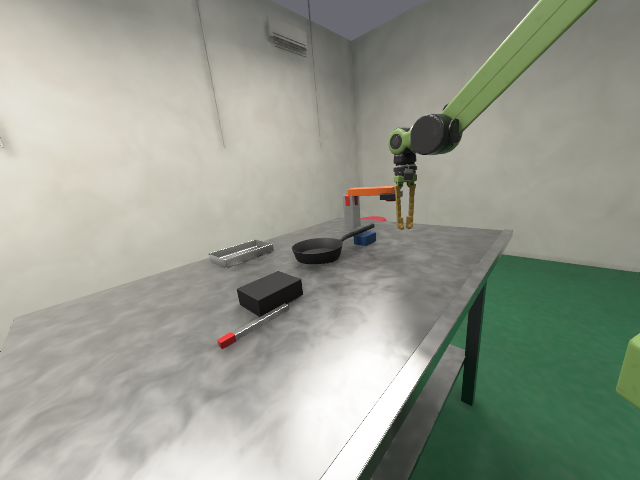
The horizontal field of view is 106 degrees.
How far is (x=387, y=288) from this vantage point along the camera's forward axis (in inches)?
24.49

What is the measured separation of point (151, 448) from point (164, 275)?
681mm

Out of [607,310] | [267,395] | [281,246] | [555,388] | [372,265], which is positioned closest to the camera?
[267,395]

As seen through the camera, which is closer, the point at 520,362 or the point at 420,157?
the point at 520,362

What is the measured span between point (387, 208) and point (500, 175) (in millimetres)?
1505

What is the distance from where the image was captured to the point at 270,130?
2792 millimetres

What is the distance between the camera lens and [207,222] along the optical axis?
2.409m

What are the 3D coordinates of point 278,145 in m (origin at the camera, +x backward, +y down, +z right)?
(-2.895, -1.134, -0.498)

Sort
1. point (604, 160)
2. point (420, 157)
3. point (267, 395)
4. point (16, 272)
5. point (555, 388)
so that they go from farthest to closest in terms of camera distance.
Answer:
point (420, 157) → point (604, 160) → point (16, 272) → point (555, 388) → point (267, 395)

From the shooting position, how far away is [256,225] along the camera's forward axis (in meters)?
2.814

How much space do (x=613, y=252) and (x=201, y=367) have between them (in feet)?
11.854

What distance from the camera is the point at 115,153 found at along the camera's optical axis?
6.072 ft

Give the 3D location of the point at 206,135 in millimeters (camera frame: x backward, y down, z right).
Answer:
(-2303, -997, -1083)

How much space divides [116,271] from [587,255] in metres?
4.411

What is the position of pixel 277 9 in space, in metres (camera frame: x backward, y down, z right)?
(-2.668, -2.549, -0.470)

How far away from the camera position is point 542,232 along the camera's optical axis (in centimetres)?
266.4

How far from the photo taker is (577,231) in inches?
97.44

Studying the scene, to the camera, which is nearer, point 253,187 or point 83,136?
point 83,136

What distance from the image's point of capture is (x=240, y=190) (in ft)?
8.592

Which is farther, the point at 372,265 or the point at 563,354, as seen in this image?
the point at 563,354

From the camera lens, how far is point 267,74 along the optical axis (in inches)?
105.45

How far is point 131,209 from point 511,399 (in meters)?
2.809

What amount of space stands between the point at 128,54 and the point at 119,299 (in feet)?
6.986
